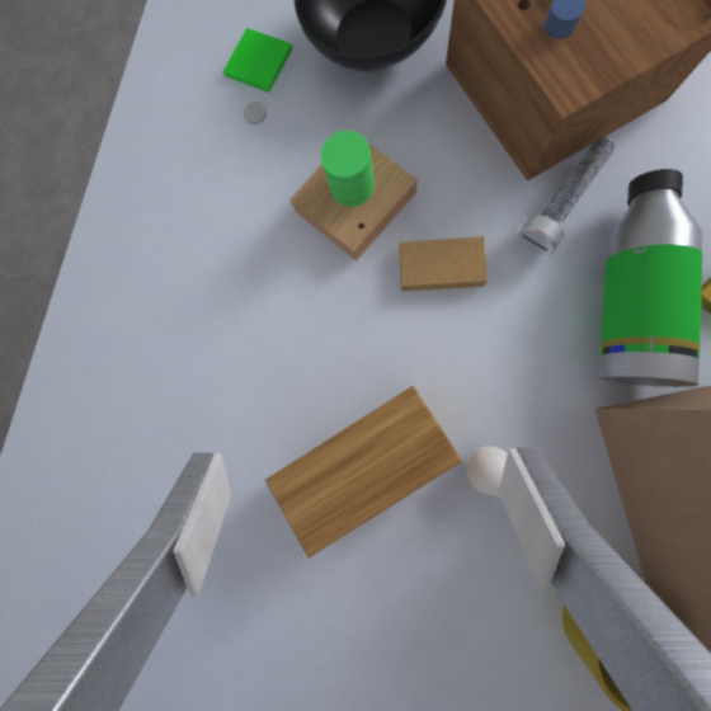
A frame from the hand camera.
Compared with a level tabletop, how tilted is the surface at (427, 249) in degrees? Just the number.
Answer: 0
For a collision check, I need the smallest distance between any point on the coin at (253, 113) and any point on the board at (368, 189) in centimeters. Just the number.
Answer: 7.8
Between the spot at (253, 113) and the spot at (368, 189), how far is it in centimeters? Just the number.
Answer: 13.9
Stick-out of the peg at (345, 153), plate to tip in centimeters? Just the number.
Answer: 4.0
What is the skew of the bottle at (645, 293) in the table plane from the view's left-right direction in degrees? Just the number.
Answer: 83
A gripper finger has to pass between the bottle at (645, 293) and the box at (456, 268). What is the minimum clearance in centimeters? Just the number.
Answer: 7.7
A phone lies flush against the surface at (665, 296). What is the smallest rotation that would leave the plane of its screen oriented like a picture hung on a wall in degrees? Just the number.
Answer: 79
